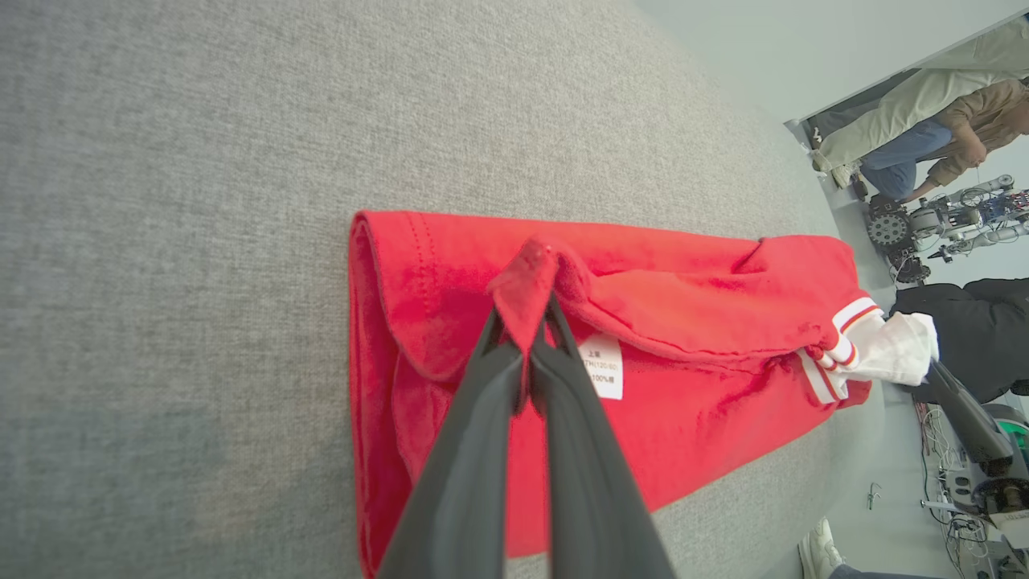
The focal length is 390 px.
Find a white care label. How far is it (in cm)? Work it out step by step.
Pixel: (601, 348)
Endpoints: (594, 334), (619, 398)
Span in pixels = √((619 − 594)² + (398 − 334)²) = 69 px
True span ≈ 2.6 cm
Distance from the camera = focal length × true span / span in pixels = 390 × 2.6 / 69 = 14.7 cm
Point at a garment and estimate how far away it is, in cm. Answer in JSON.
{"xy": [734, 314], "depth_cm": 21.4}
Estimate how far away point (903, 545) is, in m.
1.398
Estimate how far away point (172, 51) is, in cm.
10.7
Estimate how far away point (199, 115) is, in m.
0.108
